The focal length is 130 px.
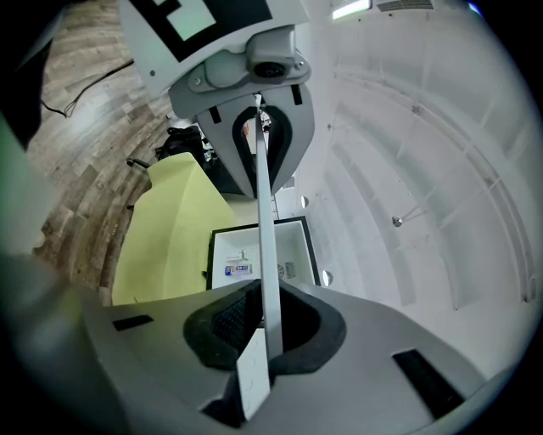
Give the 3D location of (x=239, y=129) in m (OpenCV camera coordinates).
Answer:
(-0.025, -0.069, 0.089)

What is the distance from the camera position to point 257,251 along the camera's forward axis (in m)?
0.749

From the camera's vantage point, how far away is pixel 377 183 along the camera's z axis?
2201mm

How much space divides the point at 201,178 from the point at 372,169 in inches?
125.03

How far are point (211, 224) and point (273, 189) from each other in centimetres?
62.5

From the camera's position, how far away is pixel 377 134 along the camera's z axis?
6.165 feet

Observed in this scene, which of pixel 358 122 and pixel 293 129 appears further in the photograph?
pixel 358 122

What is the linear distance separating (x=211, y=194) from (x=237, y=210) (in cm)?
40.7

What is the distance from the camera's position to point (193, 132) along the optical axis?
74.3cm

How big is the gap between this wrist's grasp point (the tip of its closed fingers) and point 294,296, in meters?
0.039

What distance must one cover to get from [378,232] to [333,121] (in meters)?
3.109

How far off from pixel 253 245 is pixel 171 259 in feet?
1.530

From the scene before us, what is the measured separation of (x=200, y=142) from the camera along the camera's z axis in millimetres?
815

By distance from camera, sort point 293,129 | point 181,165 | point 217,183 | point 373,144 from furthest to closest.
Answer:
point 373,144
point 217,183
point 181,165
point 293,129

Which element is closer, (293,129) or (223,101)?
(223,101)

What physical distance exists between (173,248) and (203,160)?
81.4 cm

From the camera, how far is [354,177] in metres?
2.929

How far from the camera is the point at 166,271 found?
327 millimetres

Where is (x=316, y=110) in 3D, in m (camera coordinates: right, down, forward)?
(1.220, -2.807, 2.724)

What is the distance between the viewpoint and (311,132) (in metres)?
0.096

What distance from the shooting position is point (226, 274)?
59.3 centimetres

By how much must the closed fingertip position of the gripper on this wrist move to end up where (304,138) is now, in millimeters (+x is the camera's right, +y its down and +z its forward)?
(36, -119, -7)

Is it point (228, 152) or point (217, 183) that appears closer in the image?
point (228, 152)

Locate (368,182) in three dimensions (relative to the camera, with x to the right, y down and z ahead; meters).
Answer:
(2.224, -0.764, 2.455)

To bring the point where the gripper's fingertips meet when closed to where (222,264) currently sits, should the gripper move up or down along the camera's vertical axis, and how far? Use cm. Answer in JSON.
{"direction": "down", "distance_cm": 19.1}

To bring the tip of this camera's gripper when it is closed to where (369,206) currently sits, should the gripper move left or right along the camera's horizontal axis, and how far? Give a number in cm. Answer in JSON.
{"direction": "right", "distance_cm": 224.2}

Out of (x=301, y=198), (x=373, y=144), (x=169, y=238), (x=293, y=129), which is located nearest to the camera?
(x=293, y=129)
